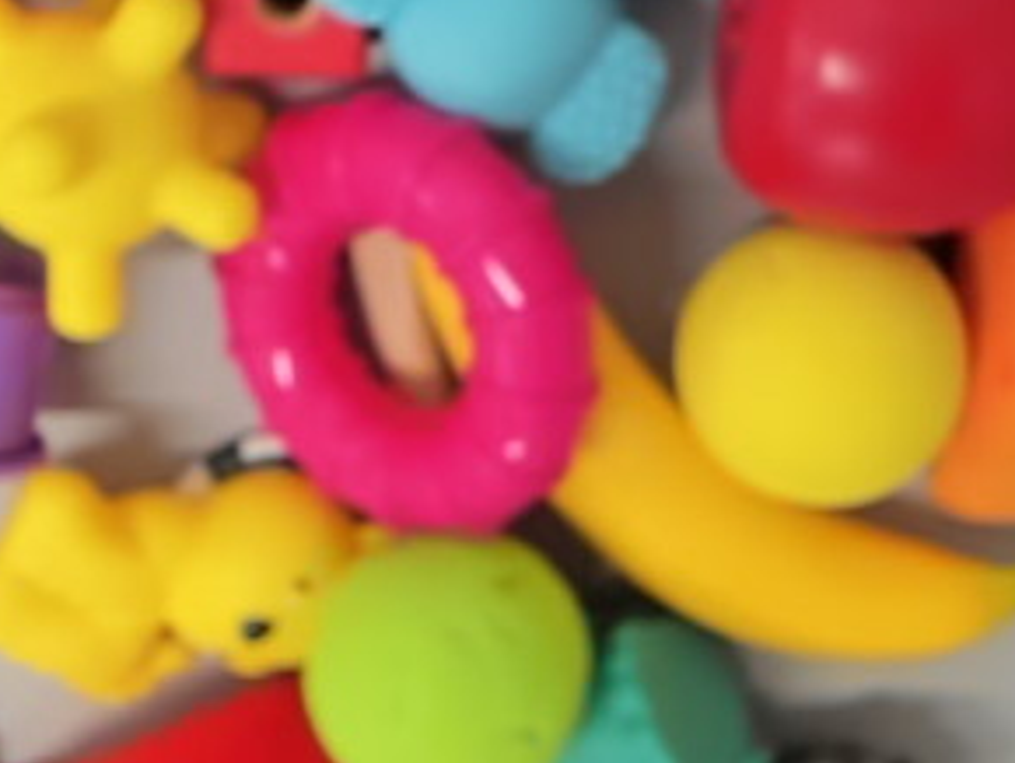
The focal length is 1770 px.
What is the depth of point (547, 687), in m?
0.366
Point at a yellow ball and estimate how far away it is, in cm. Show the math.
Location: (820, 365)
Edge pixels: (673, 347), (964, 392)
Size in pixels = √((964 - 673)² + (392 - 347)²) = 294 px
Real size ≈ 6.1 cm
Depth = focal length · real size / size in pixels = 1770 · 6.1 / 294 = 36.7 cm
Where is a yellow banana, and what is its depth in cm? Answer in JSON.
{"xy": [792, 547], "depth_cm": 39.3}
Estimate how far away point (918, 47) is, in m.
0.320
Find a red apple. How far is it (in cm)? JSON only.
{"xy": [915, 29], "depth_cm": 32.0}
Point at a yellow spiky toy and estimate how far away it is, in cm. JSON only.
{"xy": [75, 138], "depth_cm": 33.7}
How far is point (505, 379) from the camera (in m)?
0.351
